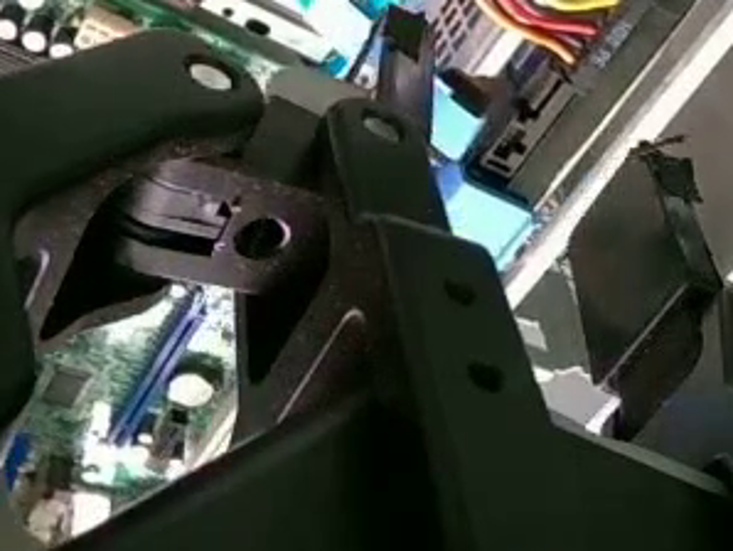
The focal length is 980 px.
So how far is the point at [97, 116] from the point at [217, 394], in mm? 377
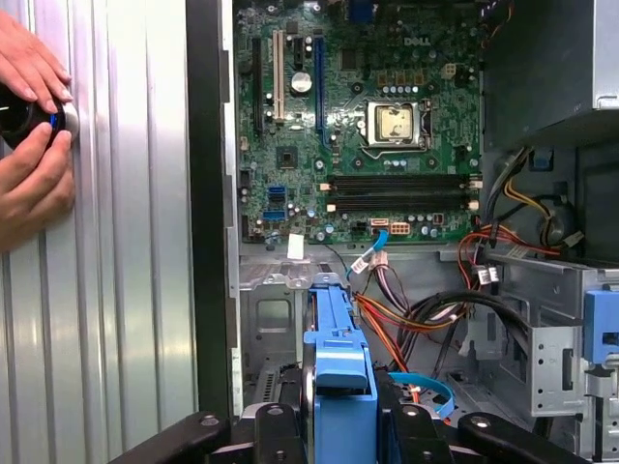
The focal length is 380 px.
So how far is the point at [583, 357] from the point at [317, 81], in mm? 319
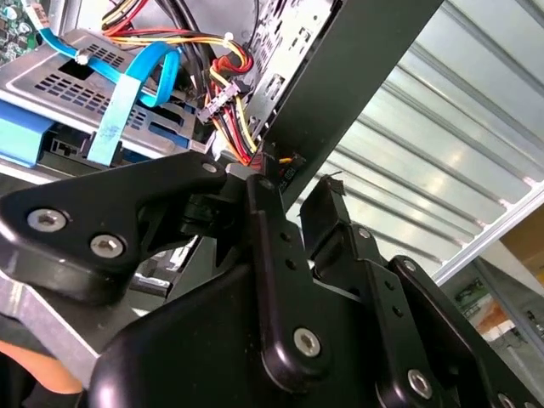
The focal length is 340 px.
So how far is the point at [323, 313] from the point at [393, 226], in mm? 420
